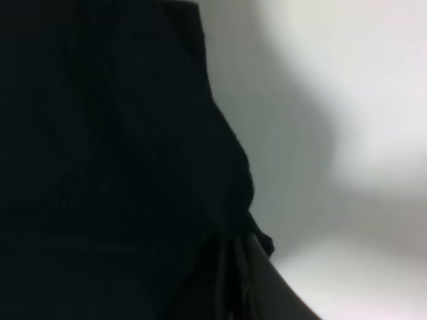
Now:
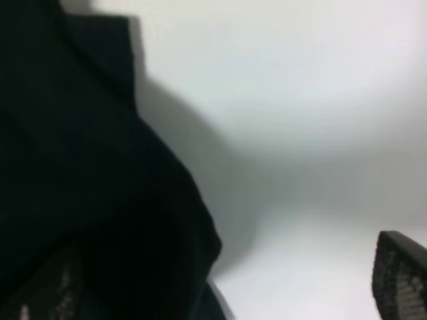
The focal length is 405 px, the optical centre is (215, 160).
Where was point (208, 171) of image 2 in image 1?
[282, 246]
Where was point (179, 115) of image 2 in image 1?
[270, 200]
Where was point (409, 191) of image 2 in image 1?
out of view
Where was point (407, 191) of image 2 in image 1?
out of view
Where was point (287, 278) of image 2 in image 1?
out of view
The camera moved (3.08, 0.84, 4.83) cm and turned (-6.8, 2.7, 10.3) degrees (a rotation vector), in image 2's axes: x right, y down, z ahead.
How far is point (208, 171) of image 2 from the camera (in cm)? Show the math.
Match in image 1: (282, 246)
Lens distortion: small
With the camera's turn undone = (282, 246) rotated by (6.8, -2.7, -10.3) degrees = (271, 185)
Disparity in x = 271 - 208 = 63 px
Pixels from centre = 271 - 215 = 56 px
Depth = (focal length * move right - pixels from centre * move ahead) / disparity = (405 * 3.08 - 56 * 4.83) / 63 = (1247.4 - 270.48) / 63 = 976.92 / 63 = 15.5 cm
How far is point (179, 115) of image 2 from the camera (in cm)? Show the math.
Match in image 1: (270, 200)
Lens distortion: small
With the camera's turn undone = (270, 200) rotated by (6.8, -2.7, -10.3) degrees = (253, 143)
Disparity in x = 253 - 179 = 74 px
Pixels from centre = 253 - 215 = 38 px
Depth = (focal length * move right - pixels from centre * move ahead) / disparity = (405 * 3.08 - 38 * 4.83) / 74 = (1247.4 - 183.54) / 74 = 1063.86 / 74 = 14.4 cm
